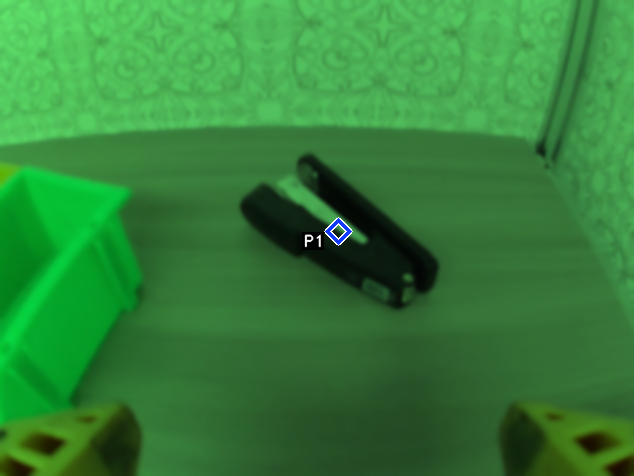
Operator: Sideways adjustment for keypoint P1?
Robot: right: 0.7 centimetres
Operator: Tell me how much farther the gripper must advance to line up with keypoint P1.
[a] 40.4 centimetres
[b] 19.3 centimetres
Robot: [b] 19.3 centimetres
